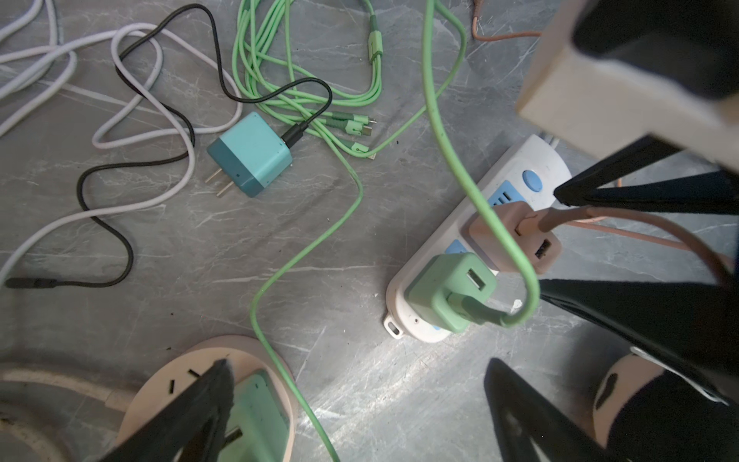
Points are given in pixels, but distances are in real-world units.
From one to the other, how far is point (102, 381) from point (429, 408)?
0.235 metres

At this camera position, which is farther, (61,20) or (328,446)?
(61,20)

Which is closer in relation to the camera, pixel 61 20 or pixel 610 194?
pixel 610 194

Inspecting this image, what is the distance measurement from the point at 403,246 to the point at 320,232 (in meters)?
0.071

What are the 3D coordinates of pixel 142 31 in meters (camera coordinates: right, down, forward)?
(-0.178, -0.149, 0.212)

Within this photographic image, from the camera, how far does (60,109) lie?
19.5 centimetres

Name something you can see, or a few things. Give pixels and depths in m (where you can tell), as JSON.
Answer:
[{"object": "teal charger", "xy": [252, 154], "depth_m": 0.185}, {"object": "round pink socket", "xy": [255, 352], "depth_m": 0.170}, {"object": "green cable", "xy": [310, 250]}]

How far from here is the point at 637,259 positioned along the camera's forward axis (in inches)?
10.06

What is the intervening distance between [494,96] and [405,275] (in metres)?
0.195

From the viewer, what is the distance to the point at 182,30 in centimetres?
21.8

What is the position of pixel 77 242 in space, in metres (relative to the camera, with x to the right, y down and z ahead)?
(-0.202, 0.011, 0.185)

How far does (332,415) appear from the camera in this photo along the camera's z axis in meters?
0.195

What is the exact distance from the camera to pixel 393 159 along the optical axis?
0.231 metres

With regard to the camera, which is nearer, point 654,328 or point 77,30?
point 654,328

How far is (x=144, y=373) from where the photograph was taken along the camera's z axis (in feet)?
0.591

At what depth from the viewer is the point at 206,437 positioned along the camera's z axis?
0.080 m

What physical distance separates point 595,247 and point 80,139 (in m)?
0.449

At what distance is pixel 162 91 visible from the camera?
20.8 cm
